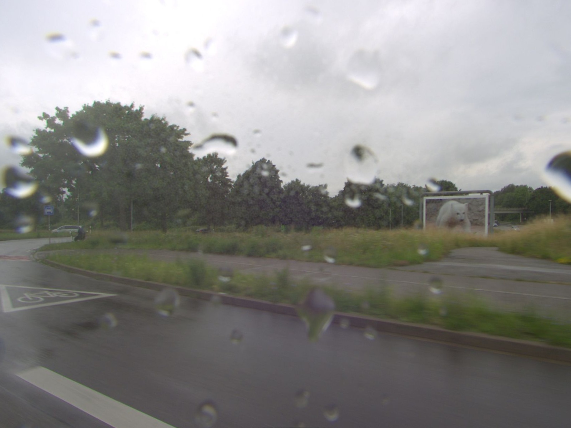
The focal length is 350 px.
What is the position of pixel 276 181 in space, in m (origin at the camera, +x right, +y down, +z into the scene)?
(-1.55, -5.44, 60.59)

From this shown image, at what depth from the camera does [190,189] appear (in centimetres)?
3537

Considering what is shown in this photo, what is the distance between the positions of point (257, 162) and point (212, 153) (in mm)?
9760

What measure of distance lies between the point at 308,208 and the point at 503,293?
183 feet

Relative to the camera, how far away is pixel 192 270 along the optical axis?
7904 mm

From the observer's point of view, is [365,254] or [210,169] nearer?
[365,254]

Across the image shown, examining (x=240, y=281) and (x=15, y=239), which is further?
(x=15, y=239)

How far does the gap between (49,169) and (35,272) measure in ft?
78.6

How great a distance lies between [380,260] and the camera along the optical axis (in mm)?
10803

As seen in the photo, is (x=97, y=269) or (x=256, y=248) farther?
(x=256, y=248)

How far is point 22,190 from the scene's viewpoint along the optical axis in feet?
220

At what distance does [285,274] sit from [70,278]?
22.4 ft

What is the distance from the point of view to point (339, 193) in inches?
2695

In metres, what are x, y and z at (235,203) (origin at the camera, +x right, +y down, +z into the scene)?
(-8.50, -1.73, 59.34)

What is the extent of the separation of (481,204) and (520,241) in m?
26.8

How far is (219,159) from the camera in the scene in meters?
53.9

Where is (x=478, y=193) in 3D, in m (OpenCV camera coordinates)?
(22.18, -2.29, 39.76)

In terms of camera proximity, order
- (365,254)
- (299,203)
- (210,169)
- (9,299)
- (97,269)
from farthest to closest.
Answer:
1. (299,203)
2. (210,169)
3. (365,254)
4. (97,269)
5. (9,299)

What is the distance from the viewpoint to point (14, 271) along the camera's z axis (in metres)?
11.6

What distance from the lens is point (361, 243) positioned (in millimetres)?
13772

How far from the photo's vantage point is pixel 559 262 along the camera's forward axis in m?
11.3

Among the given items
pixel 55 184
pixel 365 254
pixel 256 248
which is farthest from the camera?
pixel 55 184

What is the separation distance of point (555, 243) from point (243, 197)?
157ft
